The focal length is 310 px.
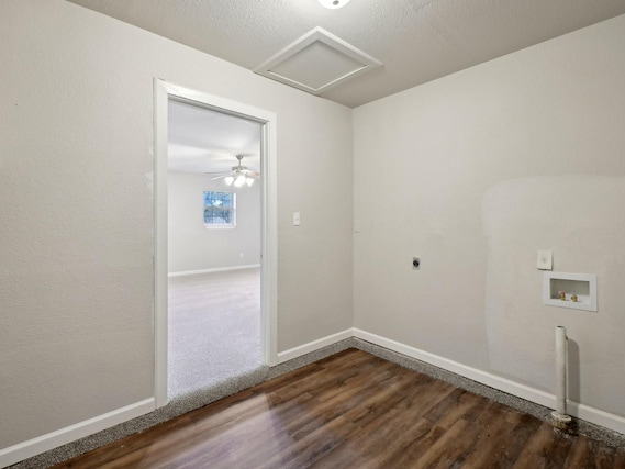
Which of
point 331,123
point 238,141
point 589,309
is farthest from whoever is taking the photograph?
point 238,141

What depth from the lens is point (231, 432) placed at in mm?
1809

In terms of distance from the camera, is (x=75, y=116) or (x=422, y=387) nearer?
(x=75, y=116)

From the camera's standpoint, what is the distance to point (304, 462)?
160 centimetres

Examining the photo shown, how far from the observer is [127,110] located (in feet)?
5.88

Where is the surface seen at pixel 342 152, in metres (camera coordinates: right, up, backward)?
(0.29, 0.82, -3.08)

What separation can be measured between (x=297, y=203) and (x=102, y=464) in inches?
82.1

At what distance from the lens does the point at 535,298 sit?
2119 millimetres

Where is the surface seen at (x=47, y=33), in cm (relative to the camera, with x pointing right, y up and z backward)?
(-138, 105, -154)

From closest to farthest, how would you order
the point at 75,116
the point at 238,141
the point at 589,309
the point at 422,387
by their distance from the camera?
the point at 75,116, the point at 589,309, the point at 422,387, the point at 238,141

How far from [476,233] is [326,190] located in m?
1.30

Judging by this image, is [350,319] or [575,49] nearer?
[575,49]

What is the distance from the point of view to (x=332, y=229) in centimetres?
299

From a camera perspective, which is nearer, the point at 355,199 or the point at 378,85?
the point at 378,85

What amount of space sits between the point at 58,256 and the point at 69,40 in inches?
45.9

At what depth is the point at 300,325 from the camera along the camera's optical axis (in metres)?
2.73

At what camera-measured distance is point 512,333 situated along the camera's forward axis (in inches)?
87.2

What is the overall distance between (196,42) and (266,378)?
8.05 feet

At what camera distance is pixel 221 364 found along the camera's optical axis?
8.18 feet

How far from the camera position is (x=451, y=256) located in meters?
2.51

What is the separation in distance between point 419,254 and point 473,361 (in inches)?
35.8

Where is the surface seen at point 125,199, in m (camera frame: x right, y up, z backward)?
(-1.12, 0.21, -1.78)

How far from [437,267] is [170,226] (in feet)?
20.4
